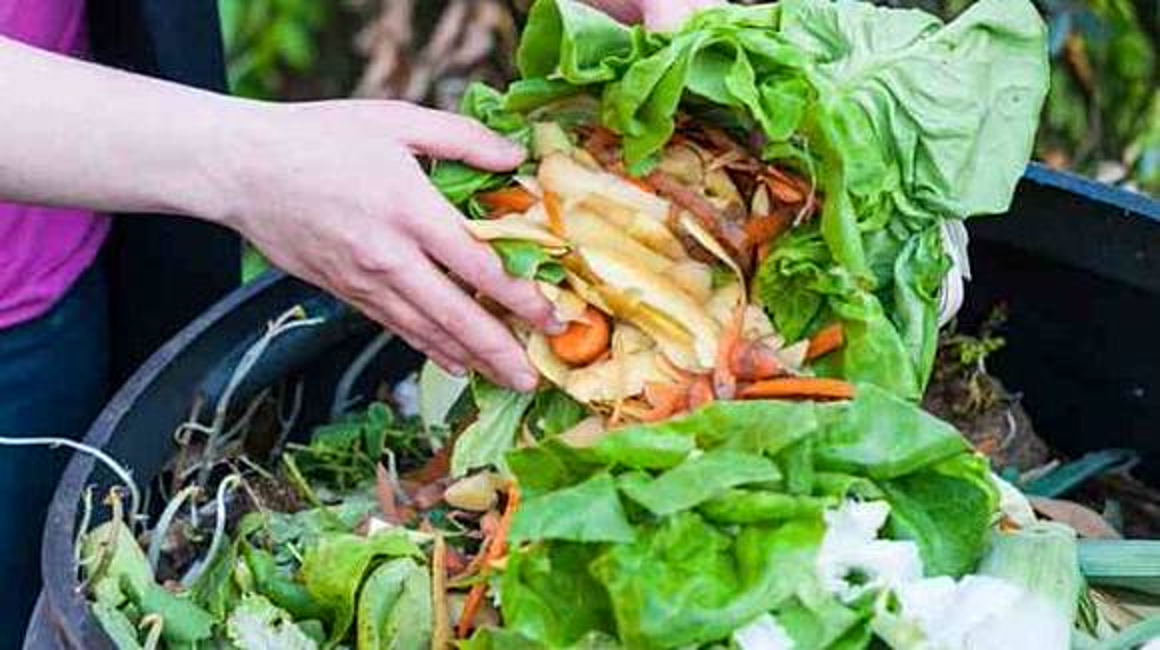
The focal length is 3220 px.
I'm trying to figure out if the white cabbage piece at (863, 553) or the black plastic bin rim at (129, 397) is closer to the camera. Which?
The white cabbage piece.
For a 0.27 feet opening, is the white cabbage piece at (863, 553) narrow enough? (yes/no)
Yes.
